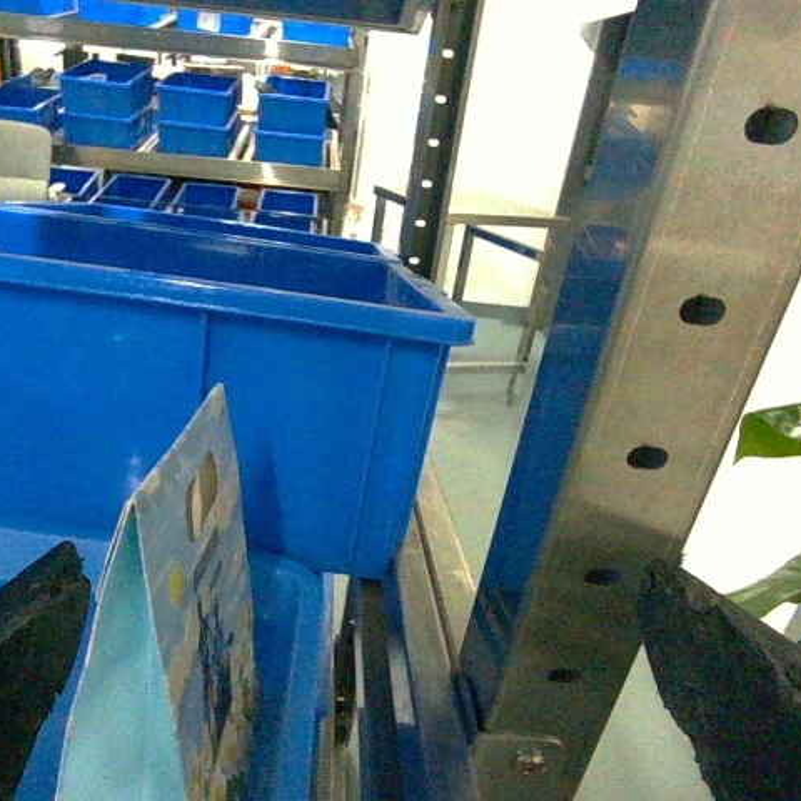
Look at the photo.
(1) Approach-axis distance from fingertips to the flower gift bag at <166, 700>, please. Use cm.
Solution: Still 4.0 cm.
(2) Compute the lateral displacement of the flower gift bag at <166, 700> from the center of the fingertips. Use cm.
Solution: Roughly 4.8 cm left for the flower gift bag at <166, 700>.
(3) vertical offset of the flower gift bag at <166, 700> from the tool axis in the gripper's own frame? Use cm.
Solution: For the arm to point straight at the flower gift bag at <166, 700>, its up/down shift in the gripper's own frame is 8.8 cm down.
